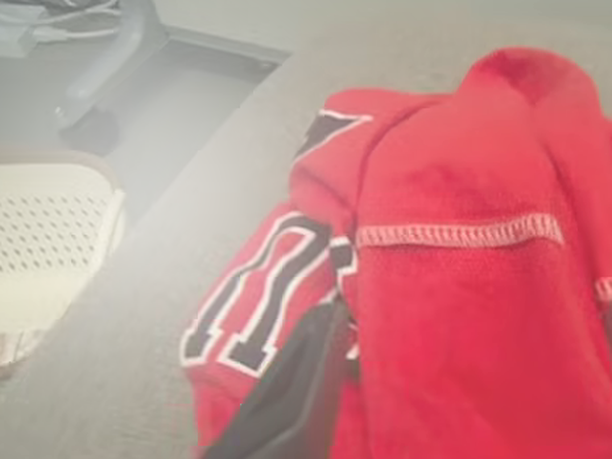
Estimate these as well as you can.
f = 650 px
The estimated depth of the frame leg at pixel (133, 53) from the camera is 933 mm.
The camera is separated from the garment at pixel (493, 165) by 178 mm.
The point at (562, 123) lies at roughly 202 mm from the camera.
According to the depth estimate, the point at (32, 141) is 956 mm from the camera.
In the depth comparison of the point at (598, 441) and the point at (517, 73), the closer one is the point at (598, 441).
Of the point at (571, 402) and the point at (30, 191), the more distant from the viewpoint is the point at (30, 191).
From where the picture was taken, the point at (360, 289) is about 178 mm away.
